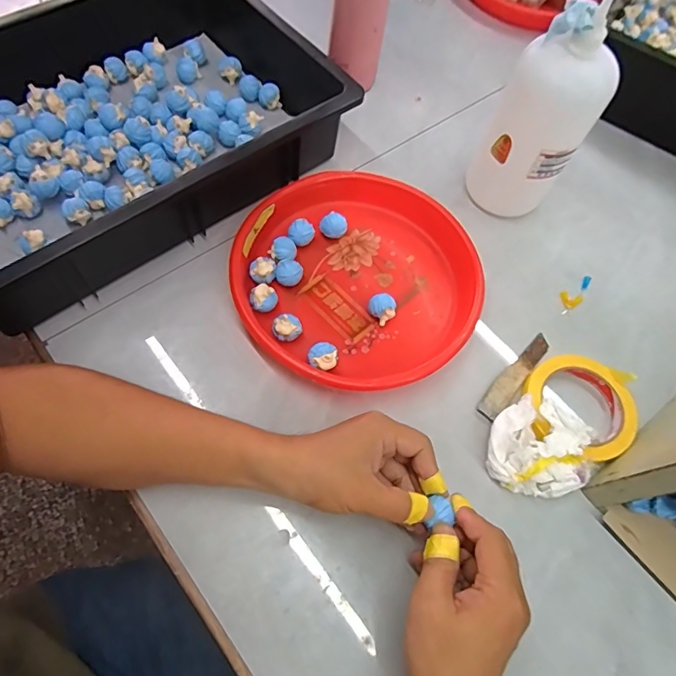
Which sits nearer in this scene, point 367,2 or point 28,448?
point 28,448

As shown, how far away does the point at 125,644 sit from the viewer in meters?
0.43

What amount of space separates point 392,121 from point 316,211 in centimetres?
18.8

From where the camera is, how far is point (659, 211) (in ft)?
1.99

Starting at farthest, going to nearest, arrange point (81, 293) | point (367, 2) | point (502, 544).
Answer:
point (367, 2)
point (81, 293)
point (502, 544)

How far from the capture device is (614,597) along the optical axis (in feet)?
1.32

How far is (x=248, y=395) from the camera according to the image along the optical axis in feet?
1.47

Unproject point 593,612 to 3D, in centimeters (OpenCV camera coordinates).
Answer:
(21.3, 23.0, 39.6)

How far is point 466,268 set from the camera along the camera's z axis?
508 millimetres

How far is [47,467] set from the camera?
1.161 feet

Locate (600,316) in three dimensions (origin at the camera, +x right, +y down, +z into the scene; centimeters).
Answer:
(28.3, -2.2, 52.6)

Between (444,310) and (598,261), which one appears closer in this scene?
(444,310)

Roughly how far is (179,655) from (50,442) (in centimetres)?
24.0

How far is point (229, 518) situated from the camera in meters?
0.40

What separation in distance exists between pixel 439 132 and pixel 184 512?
549 mm

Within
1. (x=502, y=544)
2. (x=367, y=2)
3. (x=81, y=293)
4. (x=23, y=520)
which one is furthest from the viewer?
(x=23, y=520)

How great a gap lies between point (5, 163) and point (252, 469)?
420 mm

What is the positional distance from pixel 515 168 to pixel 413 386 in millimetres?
256

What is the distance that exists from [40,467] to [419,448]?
0.956 feet

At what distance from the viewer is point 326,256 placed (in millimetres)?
525

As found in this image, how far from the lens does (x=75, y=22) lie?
53.2cm

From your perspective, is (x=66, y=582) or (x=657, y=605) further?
(x=66, y=582)

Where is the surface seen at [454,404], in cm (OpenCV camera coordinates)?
(11.2, 6.6, 46.4)
